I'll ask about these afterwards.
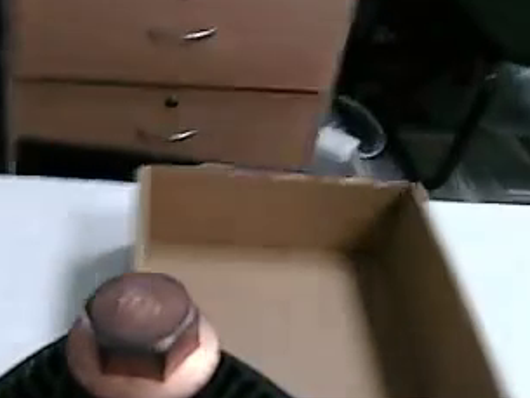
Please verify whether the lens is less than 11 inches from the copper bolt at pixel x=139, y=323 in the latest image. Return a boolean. True
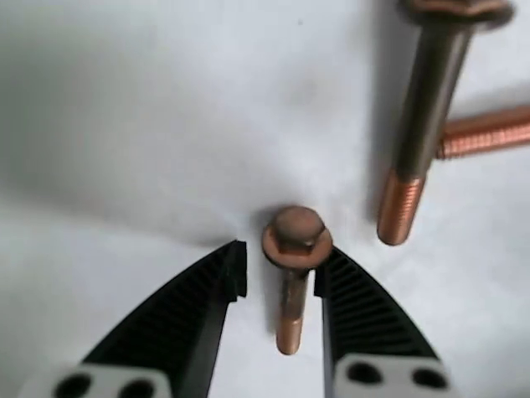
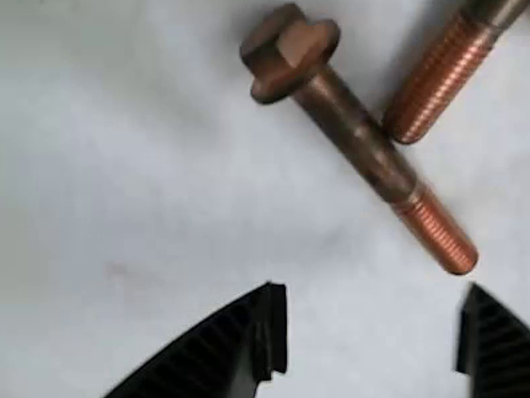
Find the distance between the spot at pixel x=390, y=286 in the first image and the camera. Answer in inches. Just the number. 17.8
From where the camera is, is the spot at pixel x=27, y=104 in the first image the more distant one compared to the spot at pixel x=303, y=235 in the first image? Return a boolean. True
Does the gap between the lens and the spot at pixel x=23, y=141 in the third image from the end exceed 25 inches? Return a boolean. True
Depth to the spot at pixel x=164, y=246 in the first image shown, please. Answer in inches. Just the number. 17.7
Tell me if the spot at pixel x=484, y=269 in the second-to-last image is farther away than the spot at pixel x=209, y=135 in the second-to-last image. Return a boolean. True
